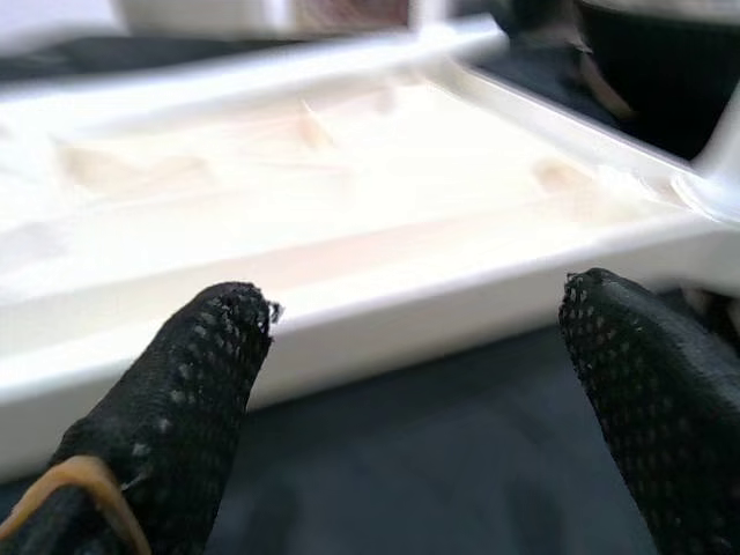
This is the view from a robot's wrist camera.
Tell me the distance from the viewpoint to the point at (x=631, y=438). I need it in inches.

Approximately 2.8 inches.

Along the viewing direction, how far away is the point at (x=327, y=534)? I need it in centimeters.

Approximately 13.8 centimeters.

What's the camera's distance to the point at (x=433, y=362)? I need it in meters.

Approximately 0.182 meters.

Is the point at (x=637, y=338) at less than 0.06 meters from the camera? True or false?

False.

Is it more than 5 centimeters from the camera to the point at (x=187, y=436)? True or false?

True.

